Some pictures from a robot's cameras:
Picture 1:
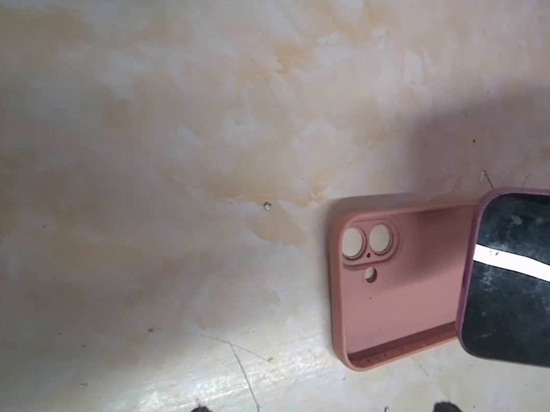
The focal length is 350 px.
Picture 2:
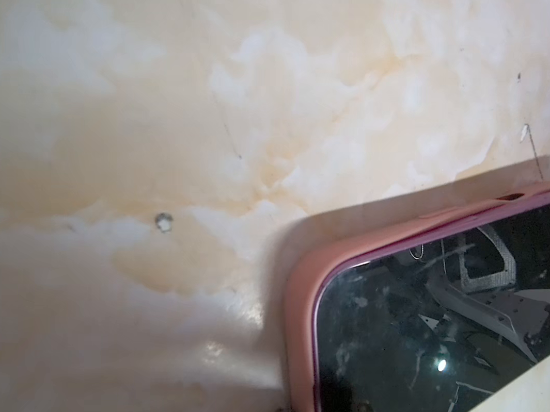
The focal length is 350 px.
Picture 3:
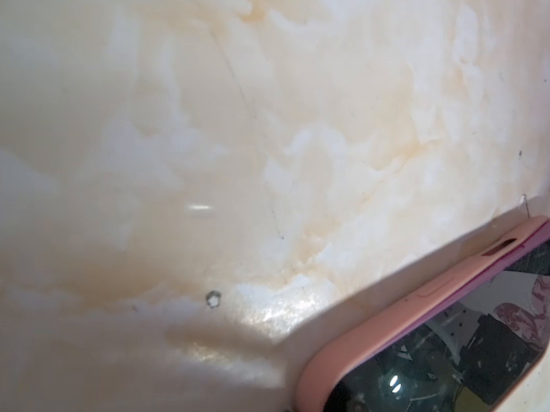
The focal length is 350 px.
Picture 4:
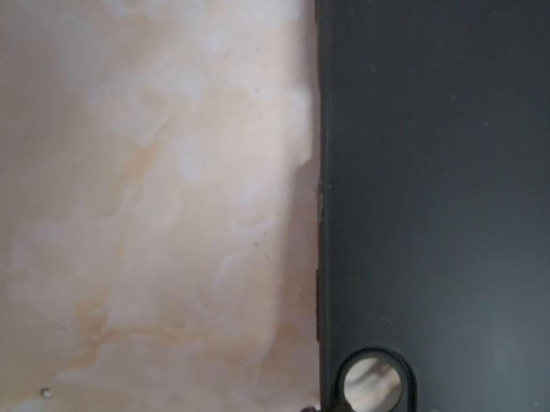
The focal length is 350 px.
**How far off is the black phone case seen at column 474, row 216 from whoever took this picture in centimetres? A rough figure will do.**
9

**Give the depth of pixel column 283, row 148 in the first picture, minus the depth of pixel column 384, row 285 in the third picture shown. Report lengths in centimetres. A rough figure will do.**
5

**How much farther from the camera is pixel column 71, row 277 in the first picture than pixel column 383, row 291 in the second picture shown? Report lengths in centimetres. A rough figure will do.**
5

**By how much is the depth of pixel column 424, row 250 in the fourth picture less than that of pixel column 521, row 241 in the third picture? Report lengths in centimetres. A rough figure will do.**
4

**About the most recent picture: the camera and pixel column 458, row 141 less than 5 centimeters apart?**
Nope

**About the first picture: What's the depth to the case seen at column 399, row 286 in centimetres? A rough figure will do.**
18

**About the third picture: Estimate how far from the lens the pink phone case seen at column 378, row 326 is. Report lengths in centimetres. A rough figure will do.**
10

